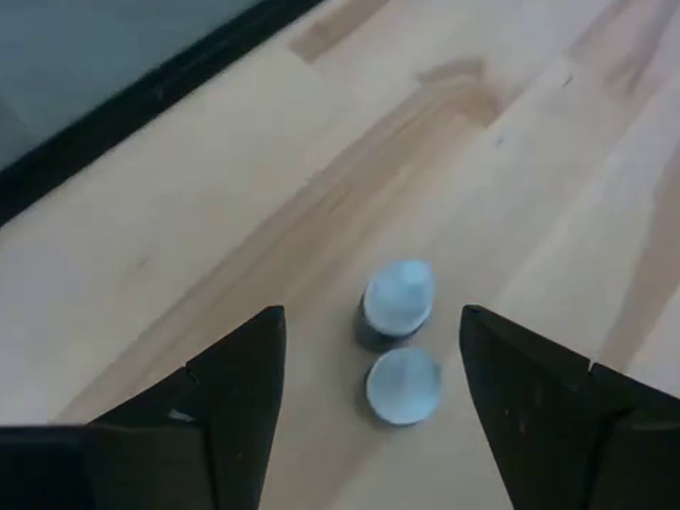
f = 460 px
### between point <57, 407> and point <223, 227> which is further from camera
point <223, 227>

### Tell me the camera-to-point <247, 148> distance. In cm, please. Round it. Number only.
17

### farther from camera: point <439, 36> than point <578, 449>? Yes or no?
Yes

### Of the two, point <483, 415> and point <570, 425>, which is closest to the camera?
point <570, 425>

